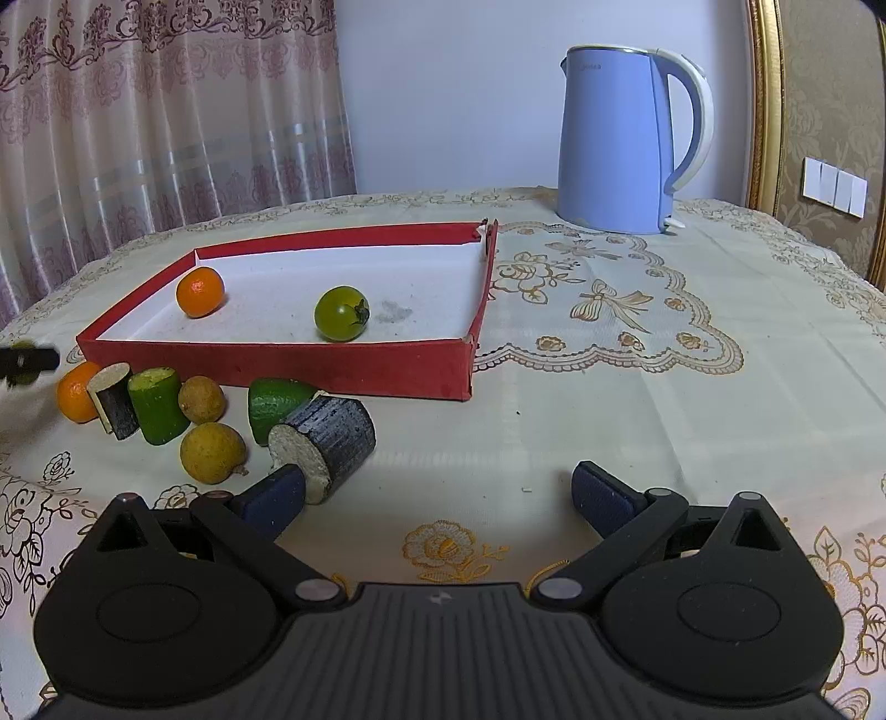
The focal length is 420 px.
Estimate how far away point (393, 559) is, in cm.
13.4
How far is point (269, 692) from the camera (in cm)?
3.4
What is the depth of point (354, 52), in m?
1.046
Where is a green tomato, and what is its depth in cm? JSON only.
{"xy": [343, 310], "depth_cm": 24.5}
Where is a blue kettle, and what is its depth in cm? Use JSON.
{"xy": [619, 181], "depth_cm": 40.5}
